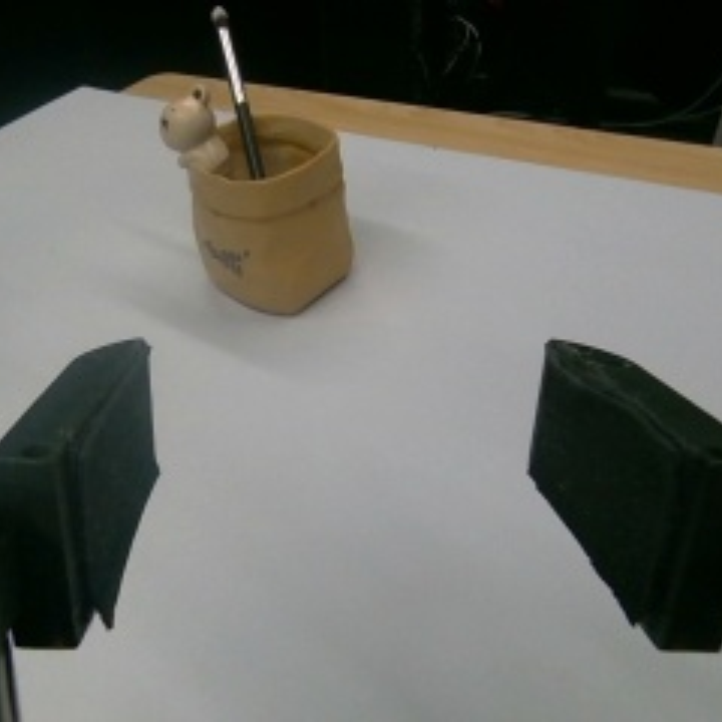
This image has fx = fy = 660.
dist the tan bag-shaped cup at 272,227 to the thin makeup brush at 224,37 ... 10.3 centimeters
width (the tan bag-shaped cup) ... 7.5 centimeters
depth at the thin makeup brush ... 31.9 centimeters
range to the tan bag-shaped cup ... 29.8 centimeters
